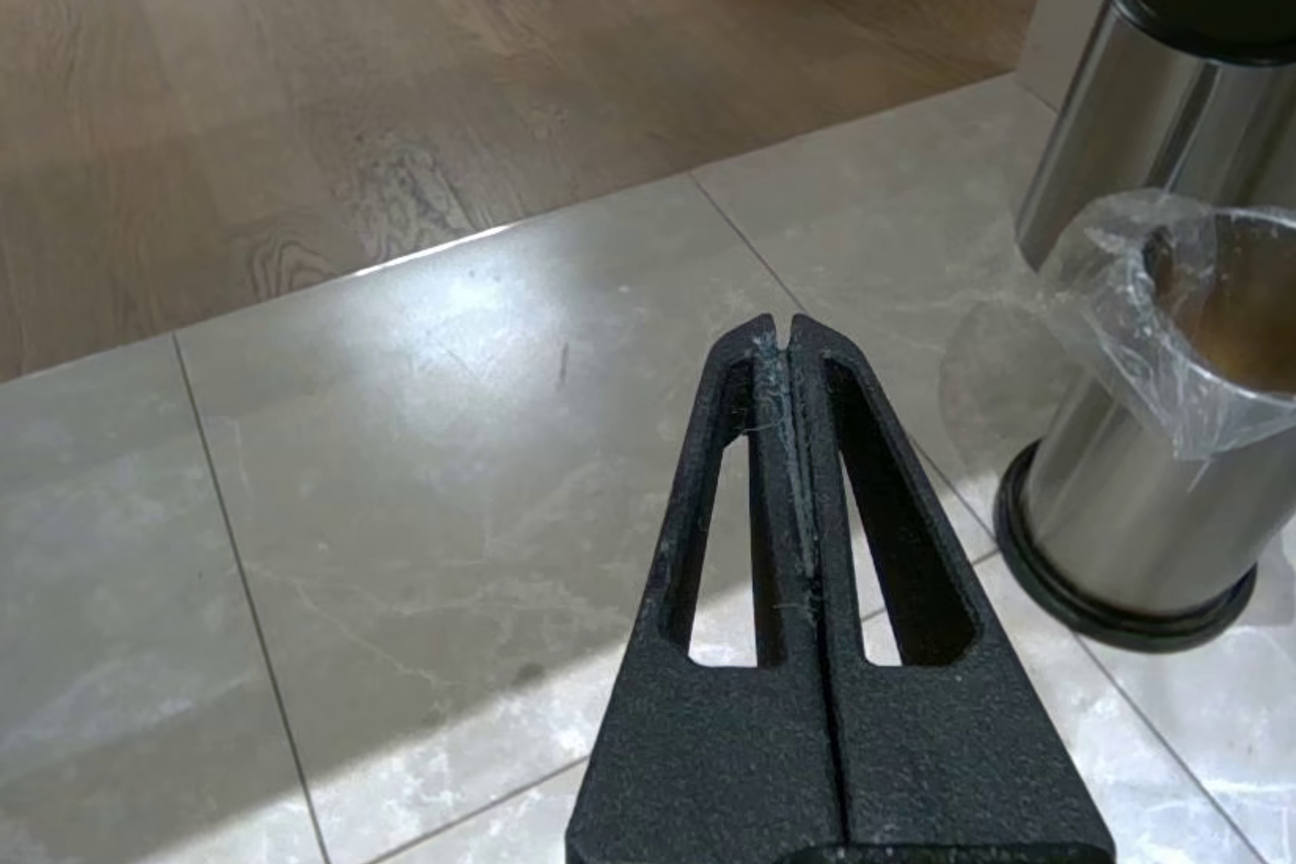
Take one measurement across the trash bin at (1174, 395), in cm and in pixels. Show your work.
True size ≈ 25.5 cm
Edges: (1051, 255), (1286, 521)
Size in the image = √((1286 − 1051)² + (521 − 255)²) = 355 px
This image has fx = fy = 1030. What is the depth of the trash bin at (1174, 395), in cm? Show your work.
Distance = focal length × true size / size in the image = 1030 × 25.5 / 355 = 74.0 cm
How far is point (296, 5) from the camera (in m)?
1.518
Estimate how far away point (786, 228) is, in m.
1.211
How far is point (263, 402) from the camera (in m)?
1.005
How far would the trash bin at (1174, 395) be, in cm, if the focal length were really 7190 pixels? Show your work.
Distance = focal length × true size / size in the image = 7190 × 25.5 / 355 = 516.5 cm
